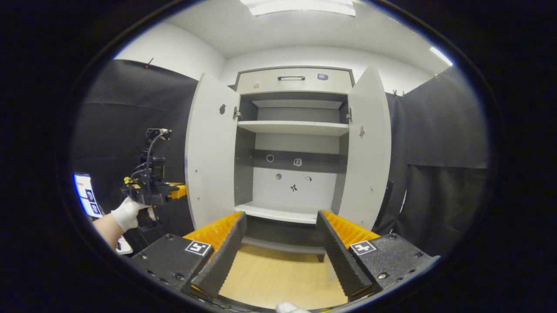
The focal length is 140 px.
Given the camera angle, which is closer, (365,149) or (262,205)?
(365,149)

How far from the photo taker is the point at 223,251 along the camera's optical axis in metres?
0.071

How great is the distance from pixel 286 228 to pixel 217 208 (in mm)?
459

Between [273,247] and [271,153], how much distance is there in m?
0.653

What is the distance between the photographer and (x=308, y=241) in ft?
2.097

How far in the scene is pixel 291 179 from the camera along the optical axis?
90.4 centimetres

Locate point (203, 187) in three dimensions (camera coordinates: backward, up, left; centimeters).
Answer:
(-38.8, -10.0, 24.3)

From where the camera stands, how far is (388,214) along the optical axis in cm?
89.4

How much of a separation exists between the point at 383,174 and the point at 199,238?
32.3cm

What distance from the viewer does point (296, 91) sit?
52.4 centimetres

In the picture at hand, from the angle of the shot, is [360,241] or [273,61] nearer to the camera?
[360,241]

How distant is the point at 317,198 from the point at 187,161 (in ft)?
2.623

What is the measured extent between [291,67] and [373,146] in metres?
0.547

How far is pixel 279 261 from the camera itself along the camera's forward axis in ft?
1.933

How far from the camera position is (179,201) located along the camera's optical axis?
943mm

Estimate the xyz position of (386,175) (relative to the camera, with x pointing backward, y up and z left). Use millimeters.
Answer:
(-231, -38, -227)

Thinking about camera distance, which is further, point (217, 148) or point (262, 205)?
point (262, 205)

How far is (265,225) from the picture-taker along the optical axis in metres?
0.747

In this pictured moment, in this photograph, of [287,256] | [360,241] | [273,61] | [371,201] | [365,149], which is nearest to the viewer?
[360,241]

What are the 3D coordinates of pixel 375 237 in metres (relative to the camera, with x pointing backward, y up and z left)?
(-0.073, -0.069, -0.076)

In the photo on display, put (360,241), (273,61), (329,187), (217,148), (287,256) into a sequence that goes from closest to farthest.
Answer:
(360,241), (217,148), (287,256), (329,187), (273,61)

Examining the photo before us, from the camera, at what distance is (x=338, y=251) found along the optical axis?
0.239ft

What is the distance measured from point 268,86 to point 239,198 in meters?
0.672
